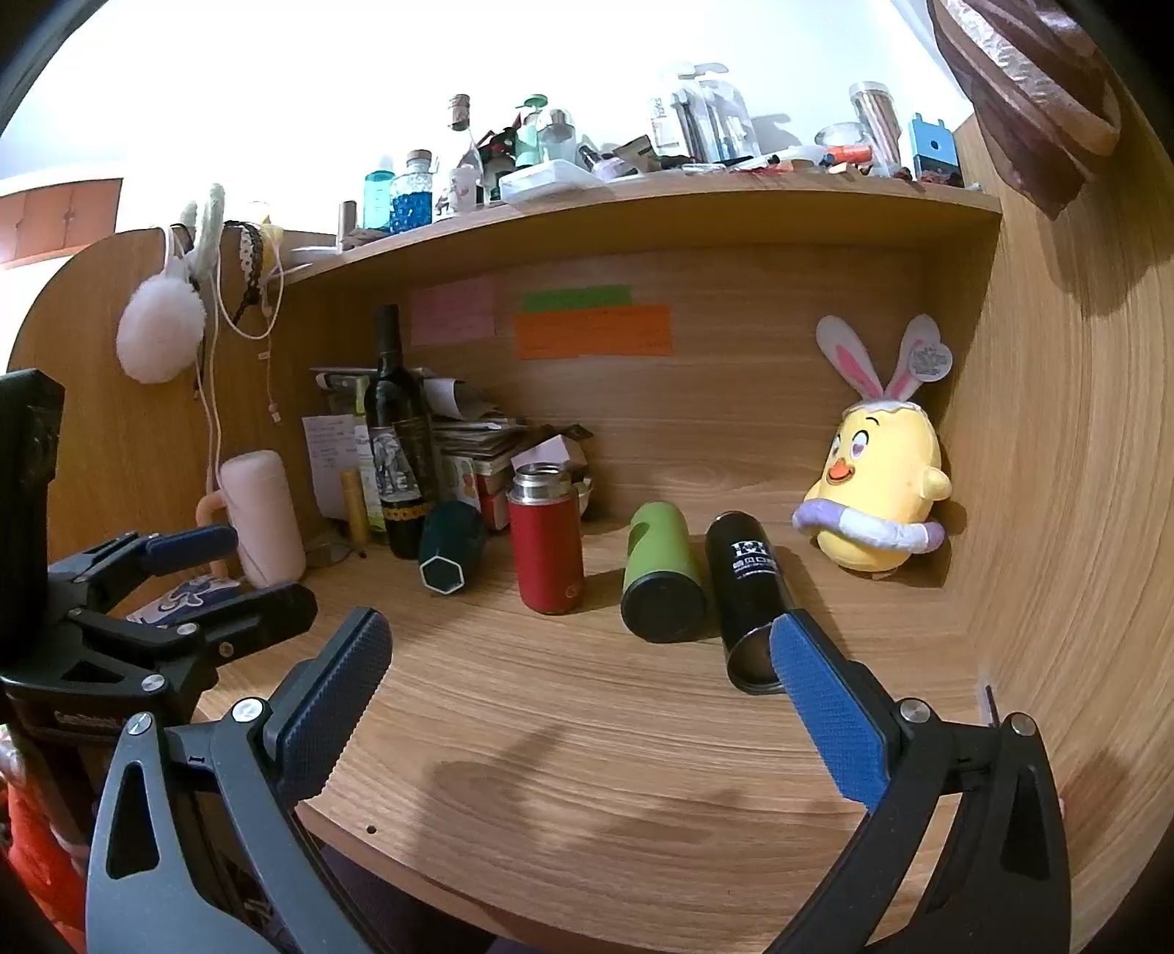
Q1. If the box drawn around the dark wine bottle @ x=393, y=402 is expanded until it covers the green cup @ x=662, y=607 too, which vertical edge of the box stays where it was, the left or right one?
[a] right
[b] left
A1. b

Q2. Which is horizontally closer to the left edge of the image, the dark wine bottle @ x=393, y=402 or the green cup @ x=662, y=607?
[a] the dark wine bottle
[b] the green cup
A2. a

